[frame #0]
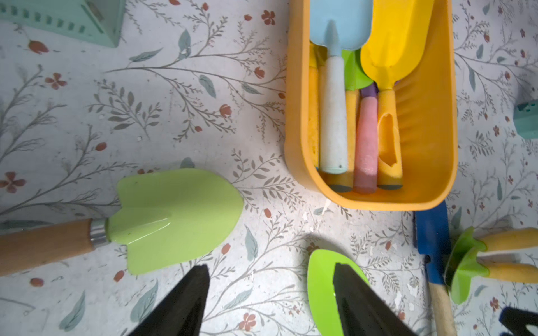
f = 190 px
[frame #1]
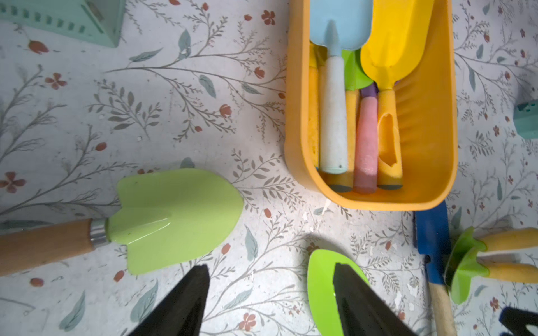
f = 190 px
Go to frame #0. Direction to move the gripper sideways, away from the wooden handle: right.
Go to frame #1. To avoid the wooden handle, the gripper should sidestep right.
